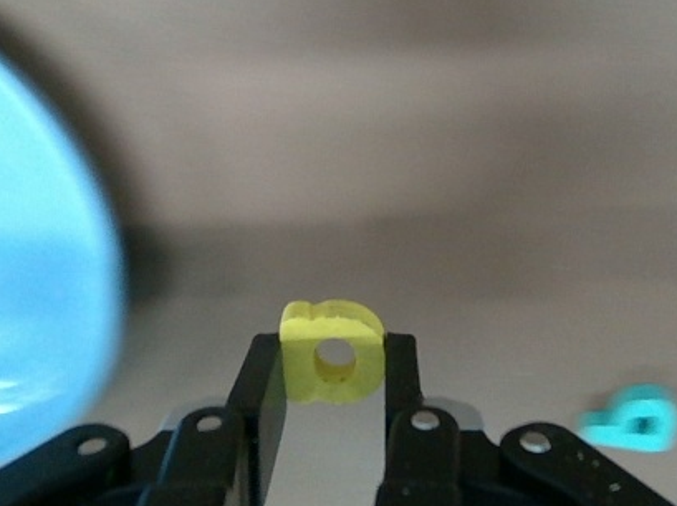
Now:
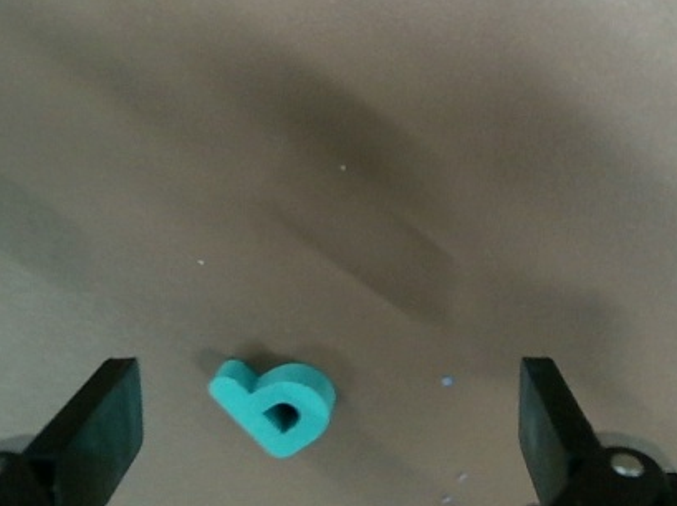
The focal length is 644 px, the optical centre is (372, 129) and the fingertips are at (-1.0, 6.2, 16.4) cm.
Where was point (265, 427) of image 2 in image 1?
[633, 439]
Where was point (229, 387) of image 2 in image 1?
[590, 430]
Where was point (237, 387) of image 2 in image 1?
[595, 427]
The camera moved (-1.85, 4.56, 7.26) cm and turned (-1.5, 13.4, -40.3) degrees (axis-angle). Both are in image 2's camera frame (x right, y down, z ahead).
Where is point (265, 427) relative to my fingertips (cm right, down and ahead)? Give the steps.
Same point in image 1: (633, 439)
Lens distortion: small, but the shift is too small to rely on once the turn is undone
Depth ≈ 18.0 cm
Right of the camera = (x − centre x) × depth ÷ focal length = (265 − 372) × 18.0 ÷ 644 = -3.0 cm
Down from the camera = (y − centre y) × depth ÷ focal length = (427 − 129) × 18.0 ÷ 644 = 8.3 cm
From the fingertips = (right, down, depth) − fingertips = (-3.0, 8.3, 18.0) − (-1.0, 6.2, 16.4) = (-2.0, 2.1, 1.6) cm
Between the fingers? no
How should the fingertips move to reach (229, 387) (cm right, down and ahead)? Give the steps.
Same point in image 1: (590, 430)
Lens distortion: too large to triangulate
Depth ≈ 17.7 cm
Right of the camera = (x − centre x) × depth ÷ focal length = (229 − 372) × 17.7 ÷ 644 = -3.9 cm
Down from the camera = (y − centre y) × depth ÷ focal length = (387 − 129) × 17.7 ÷ 644 = 7.1 cm
From the fingertips = (right, down, depth) − fingertips = (-3.9, 7.1, 17.7) − (-1.0, 6.2, 16.4) = (-2.9, 0.9, 1.3) cm
Between the fingers? maybe
